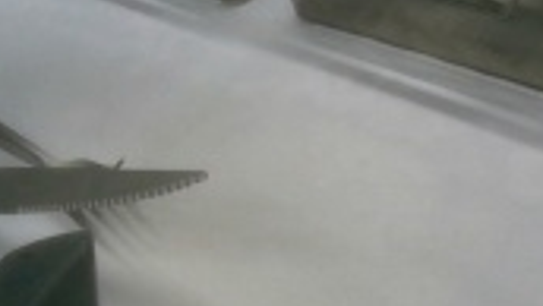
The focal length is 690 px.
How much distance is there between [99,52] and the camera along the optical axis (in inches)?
13.86

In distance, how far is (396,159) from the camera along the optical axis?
0.25m

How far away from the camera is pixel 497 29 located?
0.802 feet

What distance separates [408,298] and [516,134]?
75 mm

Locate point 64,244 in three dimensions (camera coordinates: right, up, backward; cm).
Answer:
(-2.7, -1.2, -9.0)

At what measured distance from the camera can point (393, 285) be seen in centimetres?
21.1

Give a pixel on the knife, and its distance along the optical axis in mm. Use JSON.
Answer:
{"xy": [71, 184], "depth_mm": 241}

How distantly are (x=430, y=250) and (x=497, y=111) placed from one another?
0.07 meters

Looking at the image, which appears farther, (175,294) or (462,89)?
(462,89)

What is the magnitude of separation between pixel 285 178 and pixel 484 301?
0.291 feet

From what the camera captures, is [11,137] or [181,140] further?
[11,137]

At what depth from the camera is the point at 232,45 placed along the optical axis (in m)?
0.33

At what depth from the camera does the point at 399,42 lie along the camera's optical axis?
287 mm

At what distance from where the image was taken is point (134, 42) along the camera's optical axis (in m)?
0.35

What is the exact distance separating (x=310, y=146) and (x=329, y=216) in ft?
0.12

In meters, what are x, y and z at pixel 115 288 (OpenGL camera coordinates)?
(-0.055, -0.048, -0.241)

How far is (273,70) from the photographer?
303 mm

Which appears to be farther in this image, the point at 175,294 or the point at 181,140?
the point at 181,140
